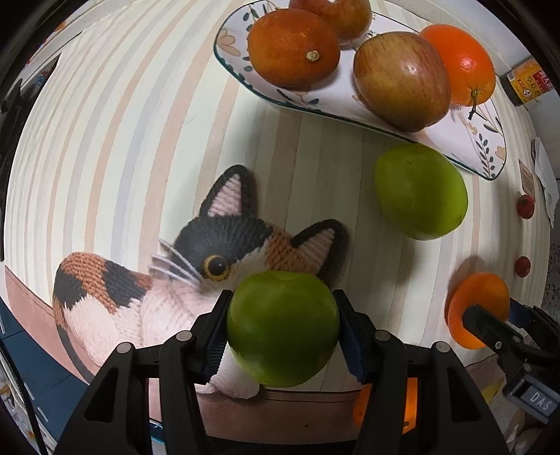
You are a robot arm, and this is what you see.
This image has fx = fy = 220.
Prompt: Can you measure the surface at (427,257) to the surface at (150,126) in centimeters? A rough figure will do.
Response: approx. 23 centimetres

Prompt: Check: the surface at (329,377) nearer than 5 centimetres to camera? (Y/N)
Response: N

Prompt: depth from camera for the surface at (427,257)
Answer in centimeters. A rough figure will do.
Response: approx. 13 centimetres

Prompt: Depth reading at the surface at (355,382) in centimeters? A rough figure will do.
Response: approx. 13 centimetres

Prompt: Tell me the distance from the viewpoint to the surface at (188,92). Answer in centimeters. A rough figure will do.
Response: approx. 12 centimetres

Prompt: What is the depth value of the surface at (150,126) in centimeters? A rough figure will do.
Response: approx. 12 centimetres

